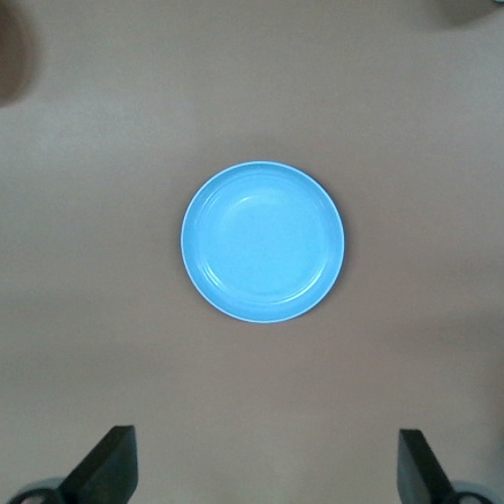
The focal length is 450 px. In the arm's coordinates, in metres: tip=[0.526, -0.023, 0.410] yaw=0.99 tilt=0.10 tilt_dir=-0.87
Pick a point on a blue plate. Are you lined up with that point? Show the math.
Blue plate: pixel (262, 243)
Where the gripper would land: (297, 258)
Offset right in the picture ≈ -0.043 m
Offset up in the picture ≈ 0.020 m
Picture right, in the arm's axes = (cos(yaw), sin(yaw)) = (cos(0.99), sin(0.99)) = (0.549, 0.836)
Picture up, in the arm's axes = (-sin(yaw), cos(yaw)) = (-0.836, 0.549)
Move = offset right × picture right + offset up × picture up = -0.043 × (0.549, 0.836) + 0.020 × (-0.836, 0.549) = (-0.040, -0.025) m
Goal = tip + move = (0.526, -0.023) + (-0.040, -0.025) = (0.486, -0.048) m
Distance to move = √((-0.040)² + (-0.025)²) = 0.047 m
Lined up (within 0.02 m)? 0.047 ≥ 0.02, so no
